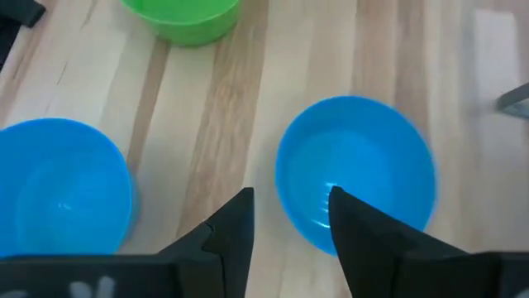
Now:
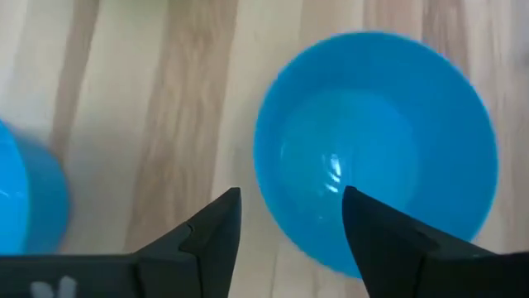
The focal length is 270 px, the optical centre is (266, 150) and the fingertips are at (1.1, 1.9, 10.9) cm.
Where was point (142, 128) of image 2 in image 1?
[191, 154]
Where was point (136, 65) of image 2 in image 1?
[189, 110]
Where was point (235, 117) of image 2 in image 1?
[259, 148]
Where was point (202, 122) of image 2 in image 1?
[235, 151]
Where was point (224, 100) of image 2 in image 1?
[251, 136]
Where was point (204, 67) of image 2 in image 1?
[237, 113]
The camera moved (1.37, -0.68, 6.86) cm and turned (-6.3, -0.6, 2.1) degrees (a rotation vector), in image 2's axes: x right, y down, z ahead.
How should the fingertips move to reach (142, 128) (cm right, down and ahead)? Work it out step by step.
Same point in image 1: (191, 154)
Lens distortion: small
Without the rotation = (191, 154) rotated by (6.3, 0.6, -2.1) degrees = (193, 127)
Parallax in x = 193 - 142 = 51 px
Pixels from centre = 193 - 266 = -73 px
Depth = (focal length * move right - pixels from centre * move ahead) / parallax = (270 * 1.37 - (-73) * 6.86) / 51 = (369.9 - (-500.78)) / 51 = 870.68 / 51 = 17.1 cm
Right of the camera = (x - centre x) * depth / focal length = (142 - 266) * 17.1 / 270 = -7.9 cm
Down from the camera = (y - centre y) * depth / focal length = (128 - 150) * 17.1 / 270 = -1.4 cm
From the fingertips = (right, down, depth) - fingertips = (-7.9, -1.4, 17.1) - (1.1, 1.9, 10.9) = (-9.0, -3.3, 6.2) cm
Between the fingers? no
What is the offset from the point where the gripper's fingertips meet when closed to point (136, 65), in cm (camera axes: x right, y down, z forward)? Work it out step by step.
Same point in image 1: (189, 110)
Lens distortion: small
Without the rotation = (189, 110) rotated by (6.3, 0.6, -2.1) degrees = (188, 82)
Parallax in x = 188 - 136 = 52 px
Pixels from centre = 188 - 266 = -78 px
Depth = (focal length * move right - pixels from centre * move ahead) / parallax = (270 * 1.37 - (-78) * 6.86) / 52 = (369.9 - (-535.08)) / 52 = 904.98 / 52 = 17.4 cm
Right of the camera = (x - centre x) * depth / focal length = (136 - 266) * 17.4 / 270 = -8.4 cm
Down from the camera = (y - centre y) * depth / focal length = (65 - 150) * 17.4 / 270 = -5.5 cm
From the fingertips = (right, down, depth) - fingertips = (-8.4, -5.5, 17.4) - (1.1, 1.9, 10.9) = (-9.5, -7.4, 6.5) cm
Between the fingers? no
